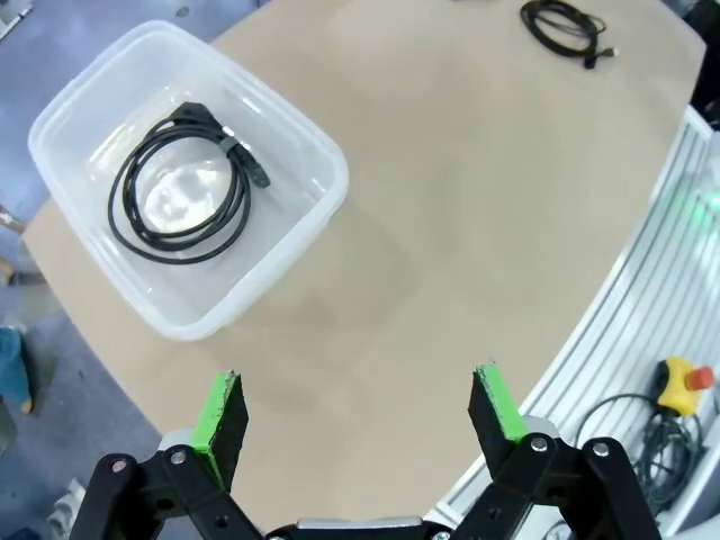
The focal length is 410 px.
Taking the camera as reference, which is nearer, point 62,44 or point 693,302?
point 693,302

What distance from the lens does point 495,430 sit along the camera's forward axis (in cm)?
10.9

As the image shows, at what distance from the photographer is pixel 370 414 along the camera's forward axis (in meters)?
0.389

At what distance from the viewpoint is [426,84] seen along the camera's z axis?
472 millimetres

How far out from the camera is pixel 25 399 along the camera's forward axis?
1163mm

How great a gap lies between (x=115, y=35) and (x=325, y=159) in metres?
2.114

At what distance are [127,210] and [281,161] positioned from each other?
6.96 inches

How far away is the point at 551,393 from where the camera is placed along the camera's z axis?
541 mm

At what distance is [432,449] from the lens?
0.382 meters

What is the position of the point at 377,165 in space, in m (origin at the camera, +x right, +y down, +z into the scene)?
(0.020, -0.124, 0.445)

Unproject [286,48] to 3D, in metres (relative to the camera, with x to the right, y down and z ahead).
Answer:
(-0.097, -0.304, 0.481)

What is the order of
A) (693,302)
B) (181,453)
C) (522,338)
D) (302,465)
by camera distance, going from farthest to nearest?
(693,302), (522,338), (302,465), (181,453)

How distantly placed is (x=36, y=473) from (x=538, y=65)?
2017mm

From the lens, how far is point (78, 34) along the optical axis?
5.242 feet

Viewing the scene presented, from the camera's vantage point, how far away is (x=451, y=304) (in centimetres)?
41.5

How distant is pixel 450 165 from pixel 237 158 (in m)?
0.235

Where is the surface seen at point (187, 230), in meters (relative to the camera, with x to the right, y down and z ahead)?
(-0.176, -0.048, 0.391)

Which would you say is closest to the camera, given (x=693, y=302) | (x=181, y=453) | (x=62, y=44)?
(x=181, y=453)

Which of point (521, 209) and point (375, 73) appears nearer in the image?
point (521, 209)

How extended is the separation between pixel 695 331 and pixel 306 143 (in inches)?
28.94

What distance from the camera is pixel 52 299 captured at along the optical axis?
128.9cm

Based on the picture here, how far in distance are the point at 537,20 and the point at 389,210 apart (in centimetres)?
42.3

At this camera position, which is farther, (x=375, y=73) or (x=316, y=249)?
(x=375, y=73)
